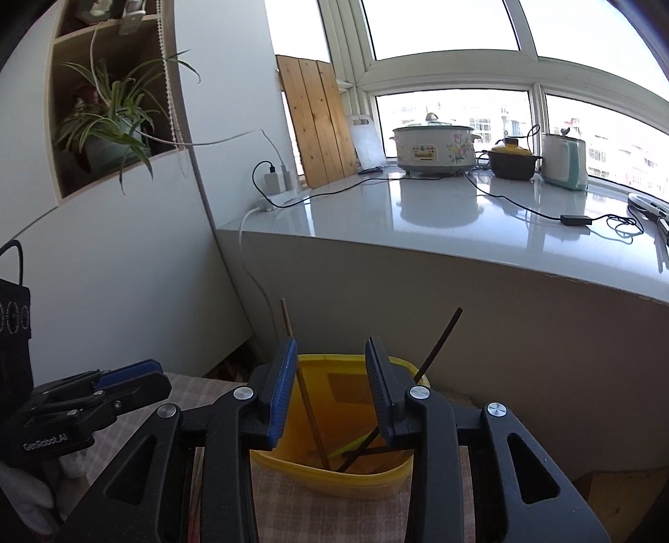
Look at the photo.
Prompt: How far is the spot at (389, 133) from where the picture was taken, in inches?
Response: 38.1 in

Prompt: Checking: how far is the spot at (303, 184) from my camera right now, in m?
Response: 0.745 m

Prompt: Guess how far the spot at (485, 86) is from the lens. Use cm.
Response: 62.3 cm

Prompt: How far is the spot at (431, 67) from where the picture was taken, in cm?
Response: 68.2 cm

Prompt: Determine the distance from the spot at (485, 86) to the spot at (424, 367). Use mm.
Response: 964 mm

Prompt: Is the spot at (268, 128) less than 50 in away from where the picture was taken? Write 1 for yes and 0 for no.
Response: 1

